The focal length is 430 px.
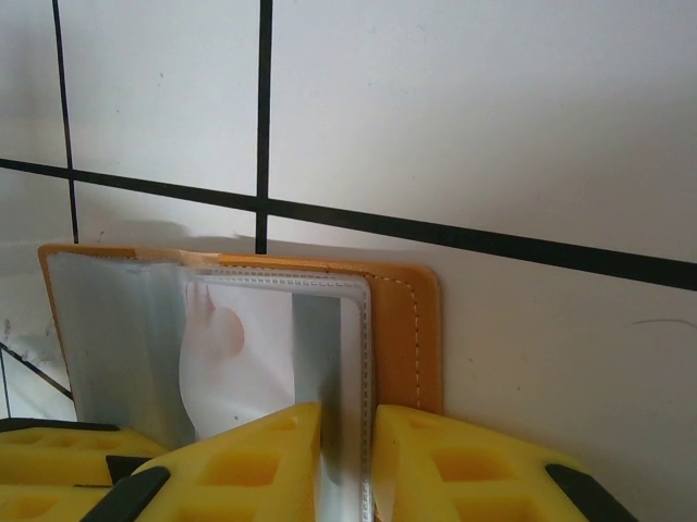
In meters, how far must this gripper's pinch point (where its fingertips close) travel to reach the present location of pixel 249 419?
0.026

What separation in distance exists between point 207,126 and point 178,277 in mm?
37

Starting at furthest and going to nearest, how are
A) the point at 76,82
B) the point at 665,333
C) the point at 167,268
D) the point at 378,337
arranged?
the point at 76,82 > the point at 167,268 > the point at 378,337 > the point at 665,333

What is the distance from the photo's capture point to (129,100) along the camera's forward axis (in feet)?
0.383

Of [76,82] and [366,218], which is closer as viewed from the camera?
[366,218]

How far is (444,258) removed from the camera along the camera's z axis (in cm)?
7.5

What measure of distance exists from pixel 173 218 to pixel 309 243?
0.153 feet

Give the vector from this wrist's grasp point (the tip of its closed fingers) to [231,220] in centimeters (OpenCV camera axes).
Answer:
(-3.0, -4.5, 1.0)

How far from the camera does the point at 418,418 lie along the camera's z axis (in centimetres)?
7.9

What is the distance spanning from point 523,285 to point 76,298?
127 millimetres

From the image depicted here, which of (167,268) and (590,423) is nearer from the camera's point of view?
(590,423)

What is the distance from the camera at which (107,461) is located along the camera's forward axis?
11.6 centimetres

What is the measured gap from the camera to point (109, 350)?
0.420 feet

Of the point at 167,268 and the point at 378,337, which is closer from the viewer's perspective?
the point at 378,337

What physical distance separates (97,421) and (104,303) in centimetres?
5.0

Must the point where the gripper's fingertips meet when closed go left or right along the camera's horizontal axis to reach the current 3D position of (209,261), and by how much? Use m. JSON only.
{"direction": "left", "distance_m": 0.035}

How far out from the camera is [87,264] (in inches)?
4.84

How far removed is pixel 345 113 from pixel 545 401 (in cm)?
6.1

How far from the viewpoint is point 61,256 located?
13.0cm

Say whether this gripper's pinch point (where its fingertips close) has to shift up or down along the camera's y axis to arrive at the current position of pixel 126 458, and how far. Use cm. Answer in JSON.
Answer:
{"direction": "down", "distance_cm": 1.9}

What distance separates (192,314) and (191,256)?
0.049 feet

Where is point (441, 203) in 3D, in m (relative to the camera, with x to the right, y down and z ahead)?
(0.016, -0.011, 0.073)

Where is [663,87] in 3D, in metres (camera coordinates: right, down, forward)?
(0.040, -0.023, 0.054)

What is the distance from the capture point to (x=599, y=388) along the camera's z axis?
0.065 meters

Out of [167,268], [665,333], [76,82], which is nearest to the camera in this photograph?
[665,333]

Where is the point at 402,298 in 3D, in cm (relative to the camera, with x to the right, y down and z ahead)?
(1.0, 0.6, 7.8)

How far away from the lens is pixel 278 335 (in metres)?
0.091
